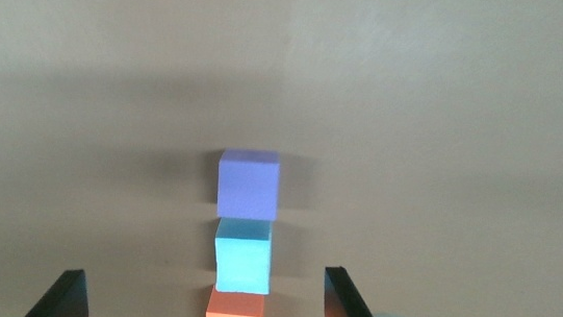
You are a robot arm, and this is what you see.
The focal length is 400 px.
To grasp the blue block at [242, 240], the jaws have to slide right.
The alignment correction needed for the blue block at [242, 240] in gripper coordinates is 2.4cm right and 8.6cm down.
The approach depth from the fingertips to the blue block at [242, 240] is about 24.7cm.
